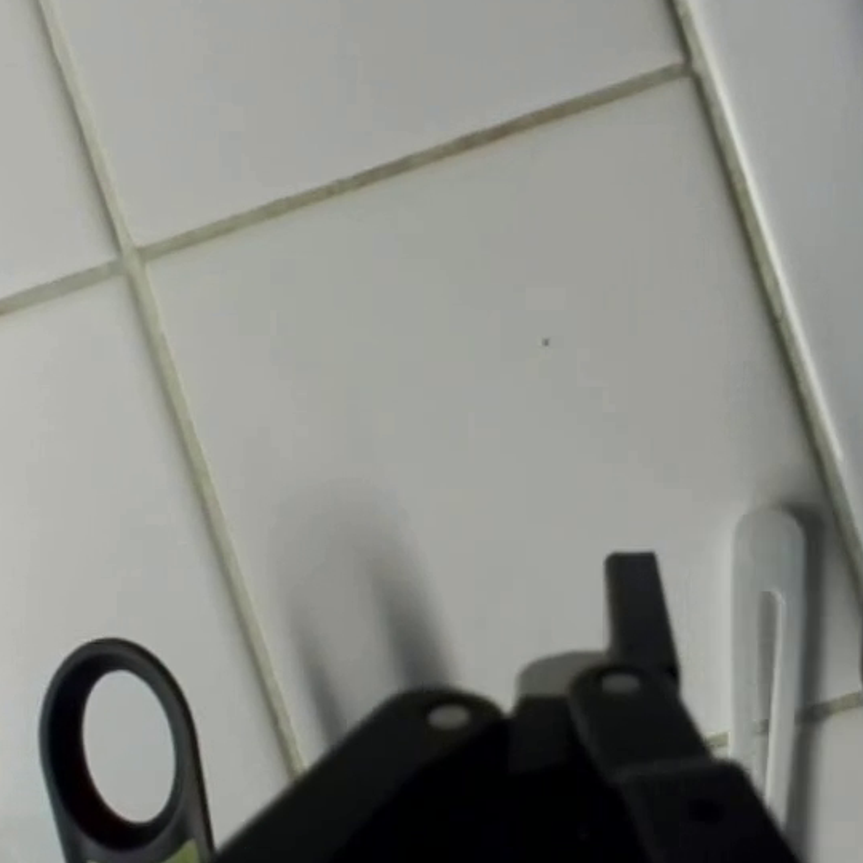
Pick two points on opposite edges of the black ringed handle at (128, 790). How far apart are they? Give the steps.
Real size: about 2.3 cm
Endpoints: (51, 809), (202, 773)
Apparent size = sqrt((202 - 51)^2 + (809 - 773)^2) = 155 px
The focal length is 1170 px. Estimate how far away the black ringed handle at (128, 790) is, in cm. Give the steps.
Distance = focal length * real size / apparent size = 1170 * 2.3 / 155 = 17.4 cm
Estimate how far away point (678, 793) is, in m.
0.092
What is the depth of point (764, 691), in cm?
20.0
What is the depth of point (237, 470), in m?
0.207
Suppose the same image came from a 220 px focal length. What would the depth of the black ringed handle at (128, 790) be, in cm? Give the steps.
Distance = focal length * real size / apparent size = 220 * 2.3 / 155 = 3.3 cm
